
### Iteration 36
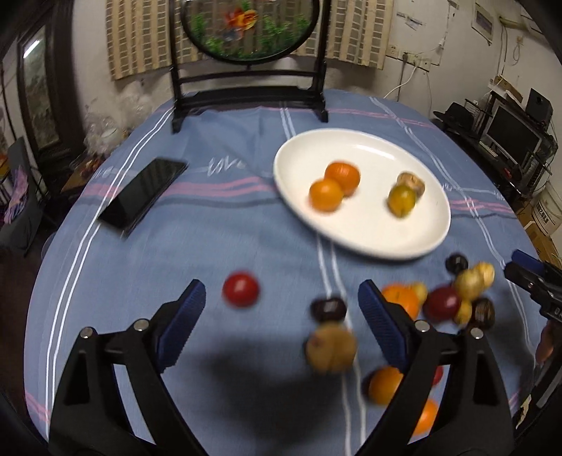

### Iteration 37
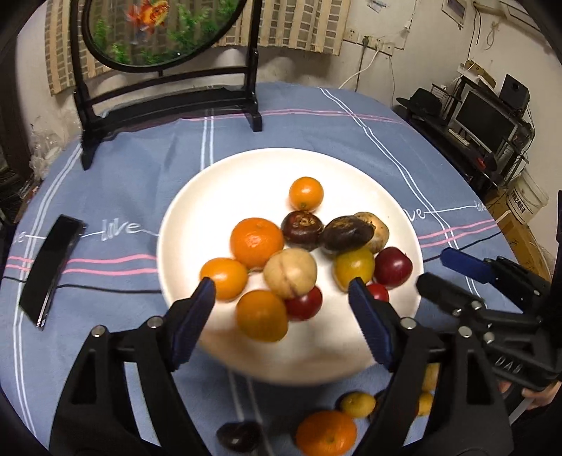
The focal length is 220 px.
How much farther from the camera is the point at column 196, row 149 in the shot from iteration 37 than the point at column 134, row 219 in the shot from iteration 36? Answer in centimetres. 7.9 cm
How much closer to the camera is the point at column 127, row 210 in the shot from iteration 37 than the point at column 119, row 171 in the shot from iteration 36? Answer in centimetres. 7.7 cm

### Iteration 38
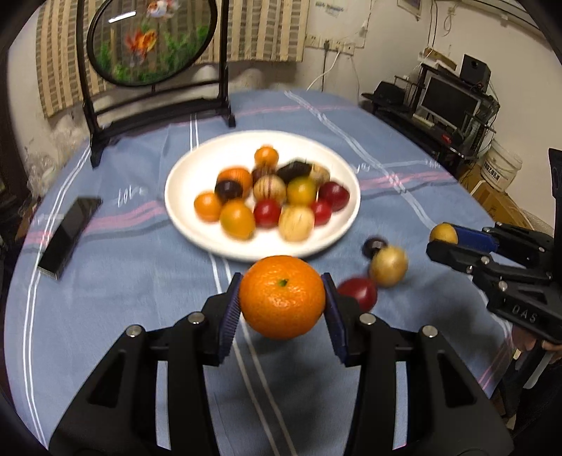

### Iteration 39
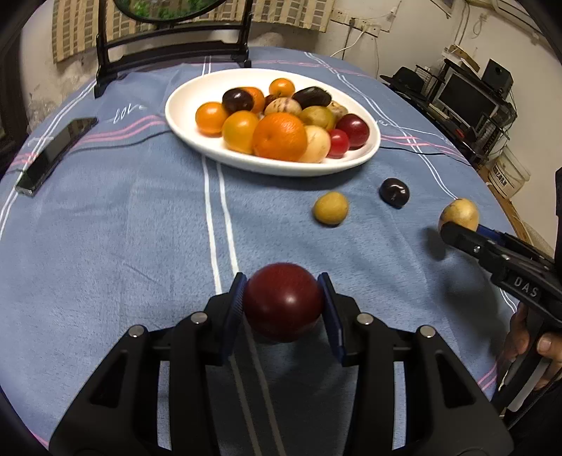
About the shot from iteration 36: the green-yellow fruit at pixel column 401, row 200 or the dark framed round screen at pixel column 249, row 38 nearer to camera The green-yellow fruit

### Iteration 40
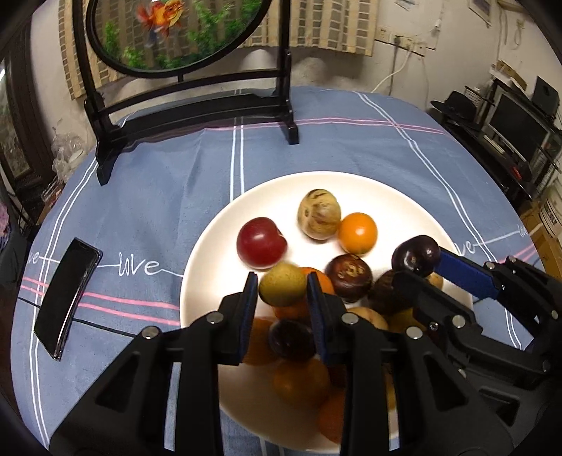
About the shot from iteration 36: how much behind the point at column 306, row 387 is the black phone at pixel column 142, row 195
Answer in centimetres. 12.2 cm
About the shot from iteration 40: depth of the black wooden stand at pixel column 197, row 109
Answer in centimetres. 31.2 cm
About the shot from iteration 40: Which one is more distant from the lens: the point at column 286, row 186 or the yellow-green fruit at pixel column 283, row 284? The point at column 286, row 186
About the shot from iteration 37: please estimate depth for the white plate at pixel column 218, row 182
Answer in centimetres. 23.2 cm
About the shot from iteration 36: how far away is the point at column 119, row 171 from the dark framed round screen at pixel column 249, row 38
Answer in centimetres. 37.9 cm
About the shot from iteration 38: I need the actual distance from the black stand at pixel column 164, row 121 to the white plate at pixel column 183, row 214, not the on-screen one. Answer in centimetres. 34.6 cm
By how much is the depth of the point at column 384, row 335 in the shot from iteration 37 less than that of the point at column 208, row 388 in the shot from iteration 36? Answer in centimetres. 6.1 cm
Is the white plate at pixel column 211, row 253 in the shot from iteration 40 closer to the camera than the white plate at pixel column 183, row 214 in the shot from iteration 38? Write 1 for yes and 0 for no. 1
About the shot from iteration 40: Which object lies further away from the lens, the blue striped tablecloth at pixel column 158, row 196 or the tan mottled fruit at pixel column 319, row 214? The blue striped tablecloth
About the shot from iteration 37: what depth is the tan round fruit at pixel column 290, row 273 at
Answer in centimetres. 13.9 cm
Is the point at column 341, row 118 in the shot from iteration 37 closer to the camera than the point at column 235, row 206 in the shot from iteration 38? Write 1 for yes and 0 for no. 0
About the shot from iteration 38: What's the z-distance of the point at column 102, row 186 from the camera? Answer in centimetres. 28.5 cm
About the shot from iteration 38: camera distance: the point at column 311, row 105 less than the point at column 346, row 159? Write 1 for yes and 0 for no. 0
